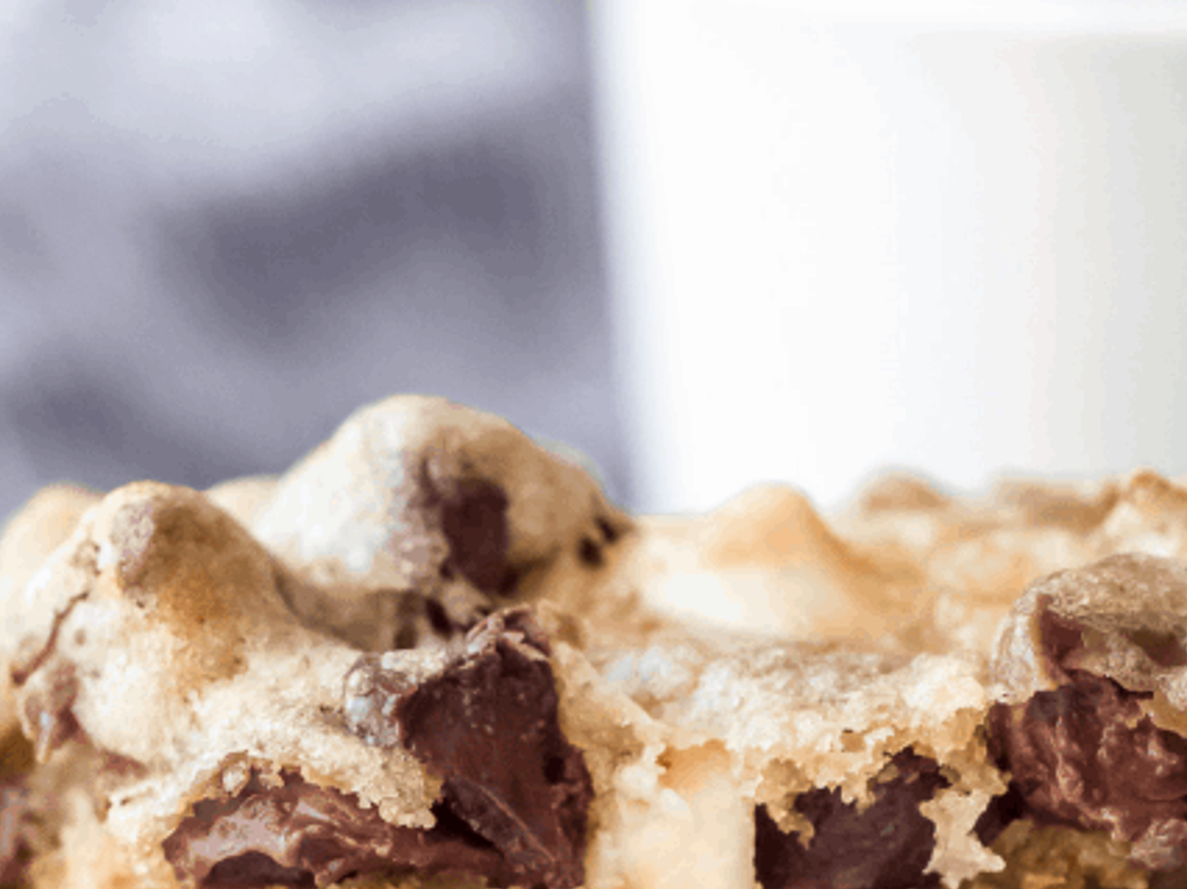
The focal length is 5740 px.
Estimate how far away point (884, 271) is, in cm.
37.9
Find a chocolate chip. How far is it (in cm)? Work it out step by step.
Pixel: (307, 840)
Opposite edges: (168, 834), (486, 848)
Span in pixels = sqrt((486 - 168)^2 + (848 - 834)^2) = 318 px
Actual span: about 1.4 cm
Depth = focal length * actual span / span in pixels = 5740 * 1.4 / 318 = 25.3 cm
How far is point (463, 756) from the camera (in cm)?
25.0
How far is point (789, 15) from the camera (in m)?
0.37
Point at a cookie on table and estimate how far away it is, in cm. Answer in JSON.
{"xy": [594, 731], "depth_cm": 25.4}
